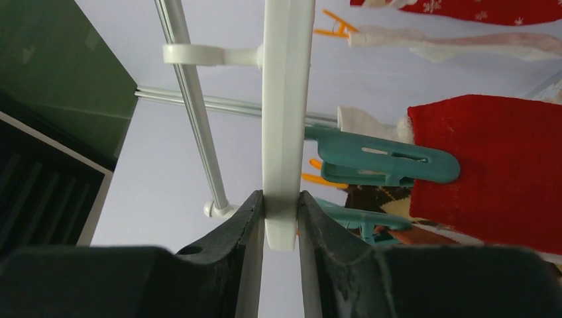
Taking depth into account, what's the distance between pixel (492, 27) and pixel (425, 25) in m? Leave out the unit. 0.10
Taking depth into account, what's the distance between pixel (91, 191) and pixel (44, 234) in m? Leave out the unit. 0.41
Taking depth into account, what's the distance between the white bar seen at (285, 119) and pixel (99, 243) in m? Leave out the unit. 0.82
